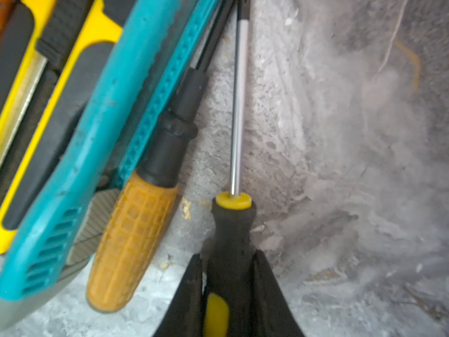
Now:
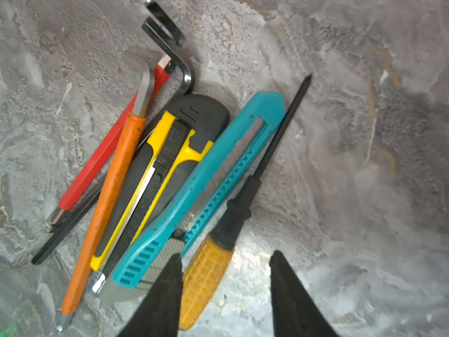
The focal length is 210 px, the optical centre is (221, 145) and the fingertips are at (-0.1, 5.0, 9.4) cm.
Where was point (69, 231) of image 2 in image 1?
out of view
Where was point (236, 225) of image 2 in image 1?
[174, 149]
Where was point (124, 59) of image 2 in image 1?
out of view
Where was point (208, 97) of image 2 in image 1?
out of view
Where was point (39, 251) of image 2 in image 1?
out of view
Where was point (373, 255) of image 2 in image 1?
[369, 197]
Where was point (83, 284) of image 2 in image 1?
out of view
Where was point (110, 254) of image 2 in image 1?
out of view
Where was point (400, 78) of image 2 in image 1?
out of view
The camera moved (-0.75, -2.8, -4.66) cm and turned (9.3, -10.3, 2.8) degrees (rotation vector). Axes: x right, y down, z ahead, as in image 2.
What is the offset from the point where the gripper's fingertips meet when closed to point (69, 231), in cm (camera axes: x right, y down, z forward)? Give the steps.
Match in image 1: out of view, so can't triangulate
Depth by eye ≈ 17.3 cm
Right of the camera ≈ -12.5 cm
Down from the camera ≈ 6.7 cm
Offset = (right, down, depth) - fingertips = (-12.5, 6.7, 17.3) - (-0.1, 5.0, 9.4) = (-12.4, 1.7, 7.9) cm
Between the fingers? no
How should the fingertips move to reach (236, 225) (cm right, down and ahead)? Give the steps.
Match in image 1: (174, 149)
Lens distortion: small, but non-square pixels can throw off triangulation
Depth by eye ≈ 12.6 cm
Right of the camera ≈ 0.9 cm
Down from the camera ≈ 4.5 cm
Offset = (right, down, depth) - fingertips = (0.9, 4.5, 12.6) - (-0.1, 5.0, 9.4) = (1.0, -0.5, 3.2) cm
Between the fingers? no
